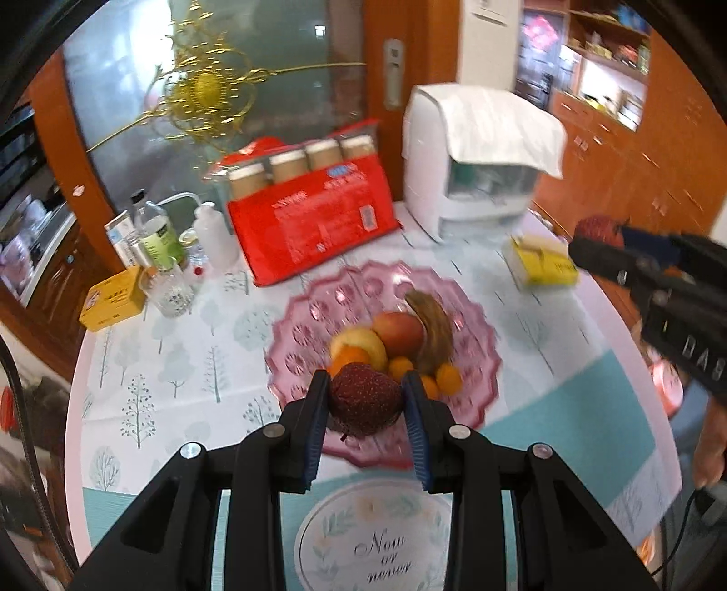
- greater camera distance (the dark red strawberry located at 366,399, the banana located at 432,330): the banana
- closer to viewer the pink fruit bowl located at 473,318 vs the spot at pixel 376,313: the pink fruit bowl located at 473,318
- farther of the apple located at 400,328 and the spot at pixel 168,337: the spot at pixel 168,337
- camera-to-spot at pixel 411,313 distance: 39 cm
